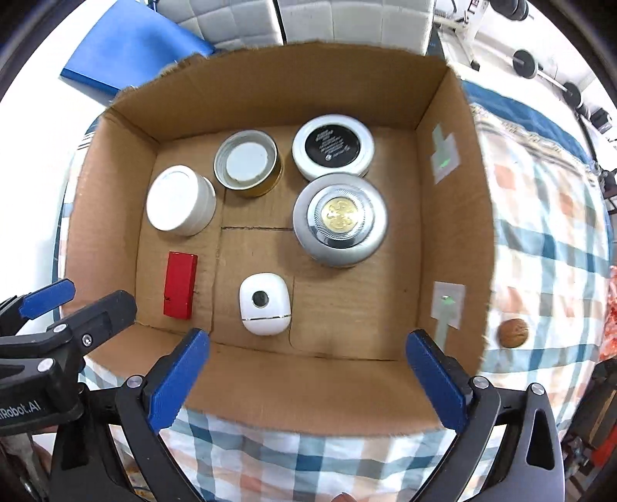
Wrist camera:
camera to pixel 199,323 distance pls
Answer in m.
=> 0.227
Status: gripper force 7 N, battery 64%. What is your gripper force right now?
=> 7 N
The cardboard box @ 308,380 and pixel 249,145: distance? Answer in m.
=> 0.216
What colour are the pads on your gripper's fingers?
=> Blue
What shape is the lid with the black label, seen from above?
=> Round
Between the cardboard box @ 308,380 and pixel 287,188, which is nearer the lens?
=> cardboard box @ 308,380
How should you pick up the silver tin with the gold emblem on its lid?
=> Grip it gently around its sides and keep it upright so the lid stays on.
